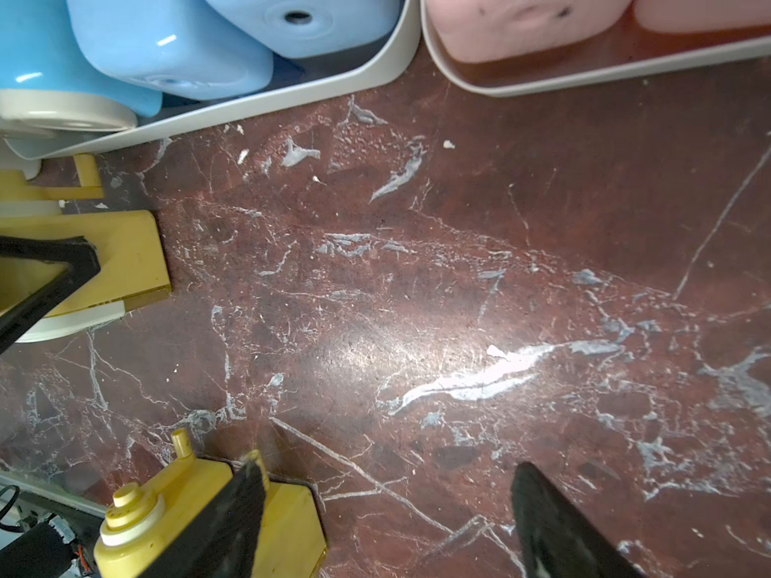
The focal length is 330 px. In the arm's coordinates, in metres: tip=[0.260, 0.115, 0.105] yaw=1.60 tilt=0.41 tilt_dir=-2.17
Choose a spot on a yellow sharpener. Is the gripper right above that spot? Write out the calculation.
Yellow sharpener: at (152, 511)
Going straight down, the gripper lands at: (446, 348)
Offset right in the picture ≈ -0.183 m
Offset up in the picture ≈ -0.115 m
Picture right, in the arm's axes = (cos(yaw), sin(yaw)) = (cos(1.60), sin(1.60)) = (-0.029, 1.000)
Picture up, in the arm's axes = (-sin(yaw), cos(yaw)) = (-1.000, -0.029)
Move = offset right × picture right + offset up × picture up = -0.183 × (-0.029, 1.000) + (-0.115) × (-1.000, -0.029) = (0.120, -0.180) m
New position = tip + move = (0.260, 0.115) + (0.120, -0.180) = (0.380, -0.065) m
Distance to move = √(0.120² + (-0.180)²) = 0.216 m
Lined up (within 0.02 m)? 0.216 ≥ 0.02, so no
